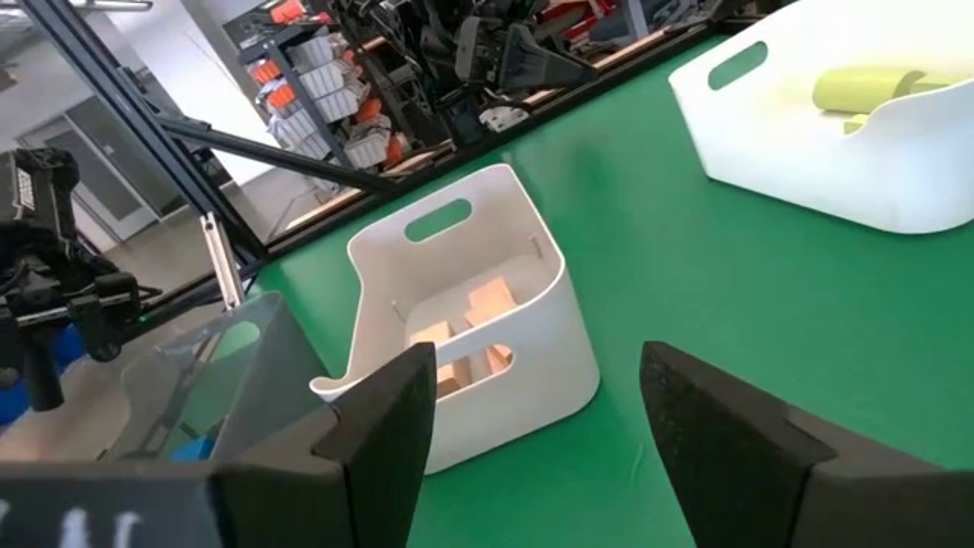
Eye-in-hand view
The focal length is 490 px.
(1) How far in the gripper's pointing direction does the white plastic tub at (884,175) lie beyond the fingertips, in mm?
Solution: 142 mm forward.
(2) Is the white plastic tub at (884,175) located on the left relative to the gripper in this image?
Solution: No
